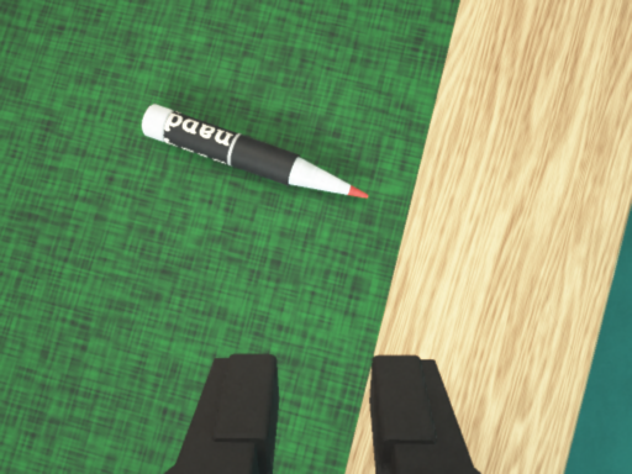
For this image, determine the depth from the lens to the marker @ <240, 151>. ~0.274 m
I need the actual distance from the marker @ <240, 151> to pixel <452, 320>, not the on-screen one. ~0.143 m
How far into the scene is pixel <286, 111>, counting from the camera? ~0.294 m
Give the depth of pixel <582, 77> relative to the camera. ~0.293 m
